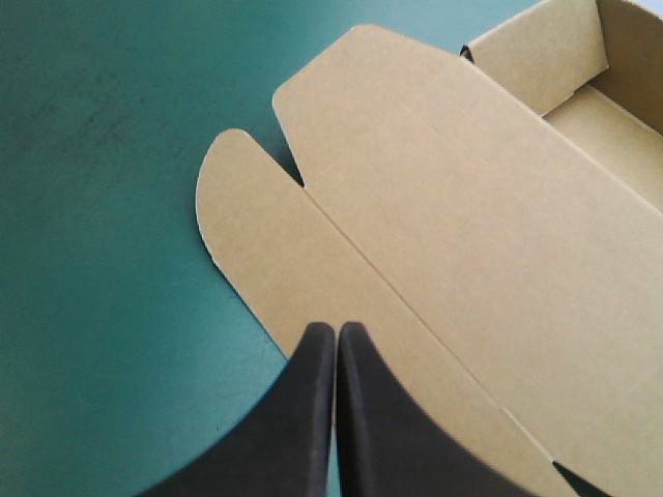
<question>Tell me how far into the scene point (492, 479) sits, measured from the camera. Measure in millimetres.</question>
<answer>~64 mm</answer>
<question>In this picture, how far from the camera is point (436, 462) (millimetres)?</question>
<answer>~67 mm</answer>
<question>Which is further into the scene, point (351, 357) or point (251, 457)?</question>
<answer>point (351, 357)</answer>
